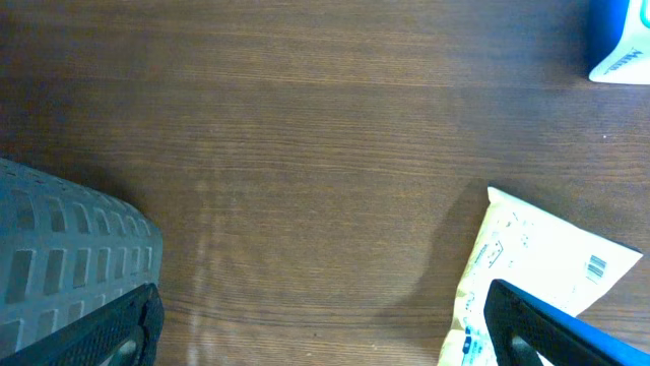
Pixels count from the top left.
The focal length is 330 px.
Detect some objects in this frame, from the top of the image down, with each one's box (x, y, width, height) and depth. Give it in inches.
1. gray plastic basket: [0, 159, 162, 199]; 8.1 in
2. white plastic packet: [439, 187, 203, 179]; 11.3 in

